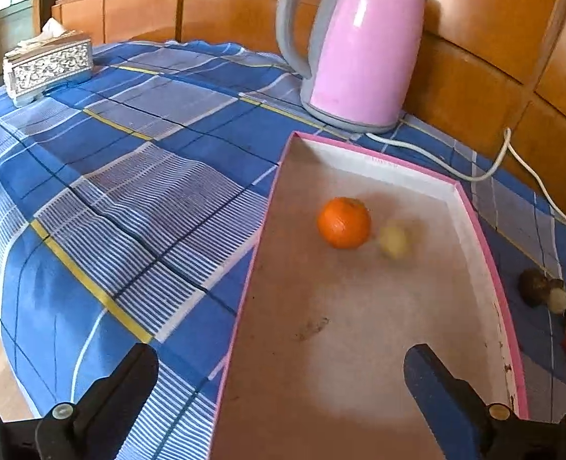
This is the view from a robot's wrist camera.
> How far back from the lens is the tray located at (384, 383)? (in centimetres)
It's roughly 15.8 centimetres from the lens.
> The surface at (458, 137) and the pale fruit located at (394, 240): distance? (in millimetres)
About 373 millimetres.
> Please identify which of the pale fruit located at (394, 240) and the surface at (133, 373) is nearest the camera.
The surface at (133, 373).
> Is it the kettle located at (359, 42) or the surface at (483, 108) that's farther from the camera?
It would be the surface at (483, 108).
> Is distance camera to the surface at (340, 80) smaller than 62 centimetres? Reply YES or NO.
YES
